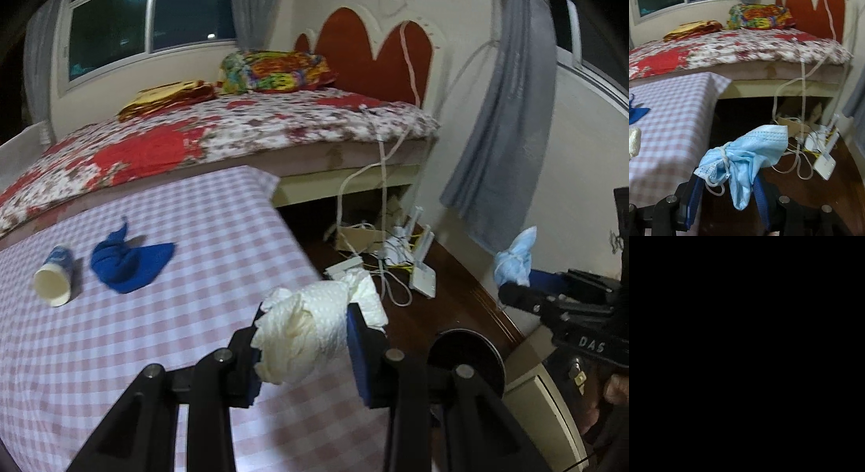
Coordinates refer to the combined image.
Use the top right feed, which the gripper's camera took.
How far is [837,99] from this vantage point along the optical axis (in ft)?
2.539

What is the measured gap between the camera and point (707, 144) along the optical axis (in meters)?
0.365

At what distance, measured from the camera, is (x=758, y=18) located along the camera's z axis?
3.600ft

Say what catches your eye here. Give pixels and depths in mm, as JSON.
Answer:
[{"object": "crumpled light-blue face mask", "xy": [744, 152], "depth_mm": 103}]

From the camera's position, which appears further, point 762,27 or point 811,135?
point 762,27

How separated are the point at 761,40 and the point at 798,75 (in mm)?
259

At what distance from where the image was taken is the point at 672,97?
424 mm

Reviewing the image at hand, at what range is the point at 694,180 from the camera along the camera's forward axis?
0.286 feet

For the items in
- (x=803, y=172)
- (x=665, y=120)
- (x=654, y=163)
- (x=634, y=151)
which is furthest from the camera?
(x=803, y=172)

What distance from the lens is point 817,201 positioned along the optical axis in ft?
1.843

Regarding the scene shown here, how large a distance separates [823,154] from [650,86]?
0.908m

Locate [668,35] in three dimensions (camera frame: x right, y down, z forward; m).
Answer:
(-0.645, -0.748, 1.000)

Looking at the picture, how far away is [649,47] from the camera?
3.418ft

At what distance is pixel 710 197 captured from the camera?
1.655ft

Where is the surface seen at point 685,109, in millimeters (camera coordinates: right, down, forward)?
(-162, -23, 363)

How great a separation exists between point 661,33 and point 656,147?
2.164m

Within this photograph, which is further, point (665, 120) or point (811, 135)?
point (811, 135)

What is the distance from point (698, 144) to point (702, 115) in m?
0.095
